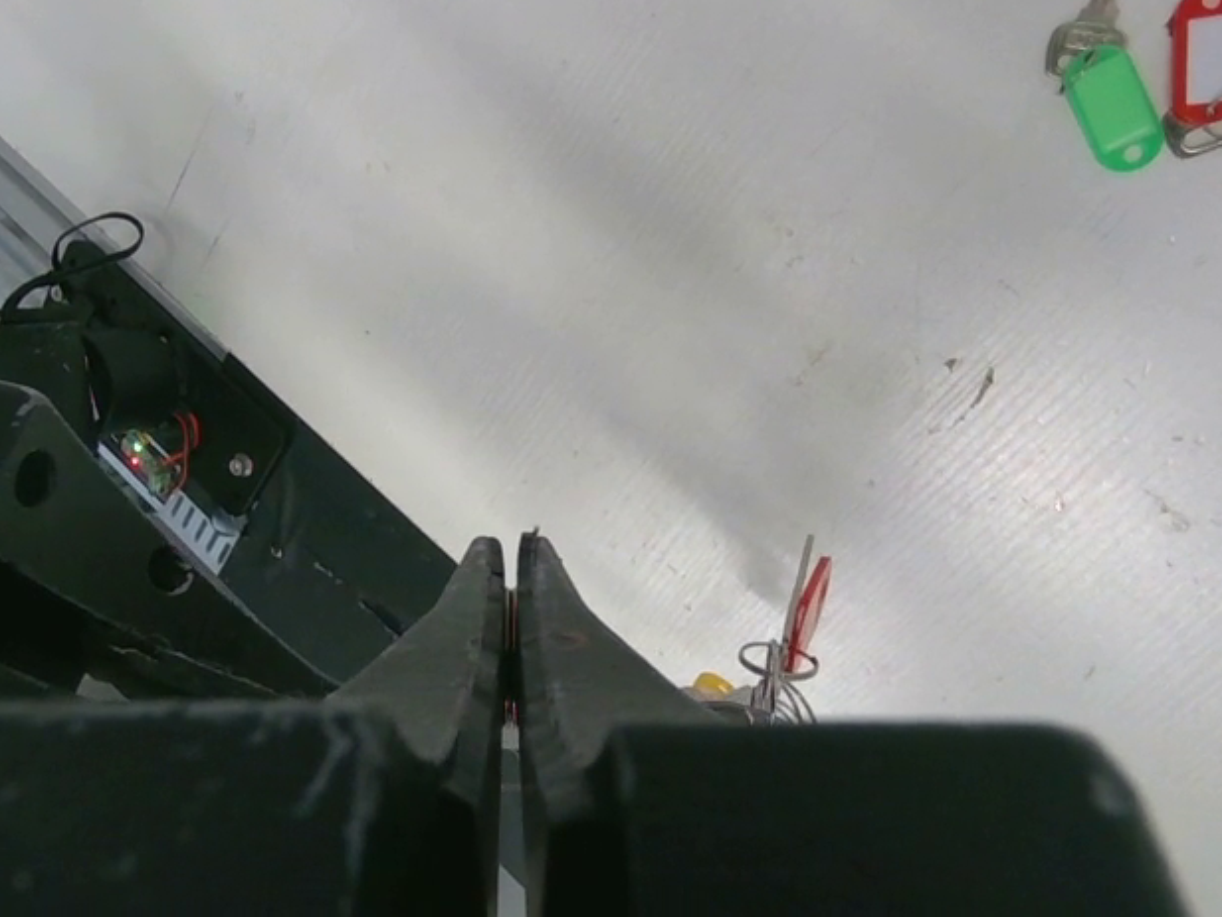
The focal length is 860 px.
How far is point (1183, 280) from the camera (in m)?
0.320
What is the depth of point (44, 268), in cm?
54.9
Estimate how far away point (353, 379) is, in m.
0.476
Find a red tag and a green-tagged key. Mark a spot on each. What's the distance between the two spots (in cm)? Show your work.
Red tag: pixel (1209, 24), depth ≈ 30.3 cm
Green-tagged key: pixel (1110, 100), depth ≈ 31.7 cm
Gap in the image plane ≈ 3.3 cm
Depth gap = 31.7 − 30.3 = 1.4 cm
Total distance = √(gap in the image plane² + depth gap²) = √(3.3² + 1.4²) = 3.6 cm
